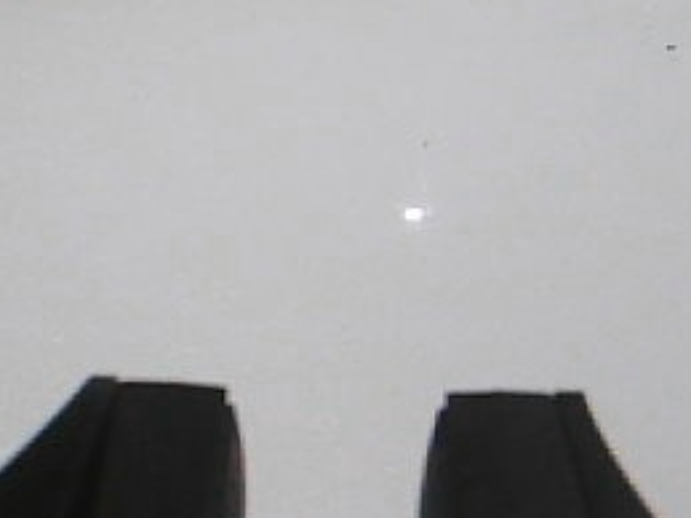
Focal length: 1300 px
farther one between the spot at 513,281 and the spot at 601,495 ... The spot at 513,281.
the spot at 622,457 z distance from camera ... 19.3 inches.
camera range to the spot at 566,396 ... 4.4 inches.
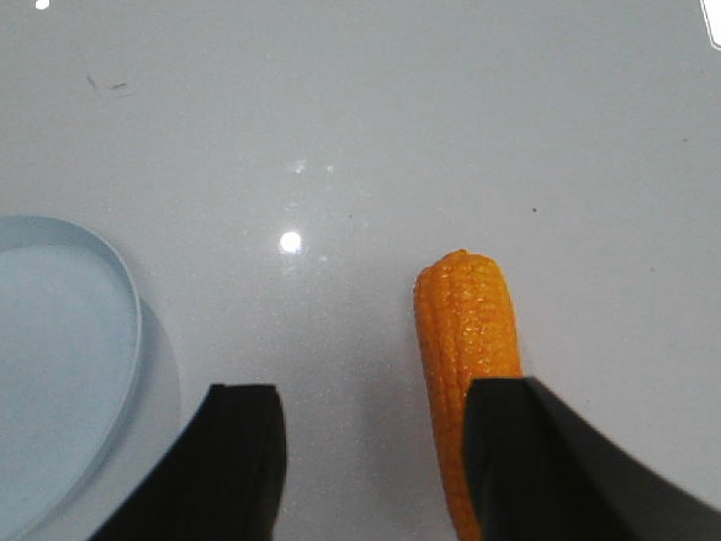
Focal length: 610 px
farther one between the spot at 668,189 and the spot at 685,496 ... The spot at 668,189.
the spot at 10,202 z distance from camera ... 14.5 inches.
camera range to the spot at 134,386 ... 12.0 inches.
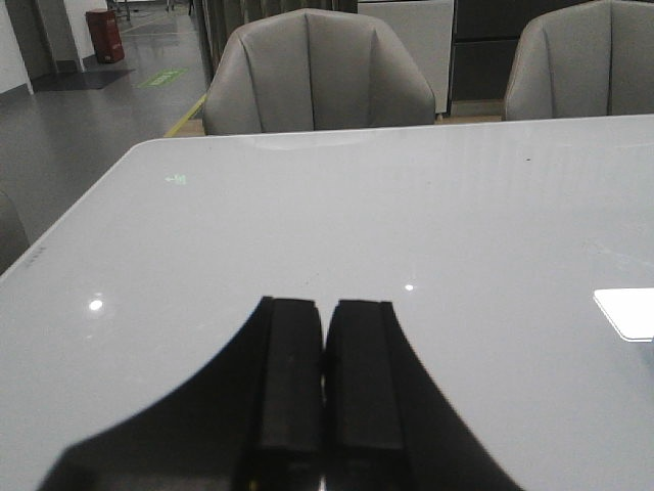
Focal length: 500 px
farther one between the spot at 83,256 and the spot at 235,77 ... The spot at 235,77.
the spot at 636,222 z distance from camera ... 21.3 inches.
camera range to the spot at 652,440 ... 12.1 inches.
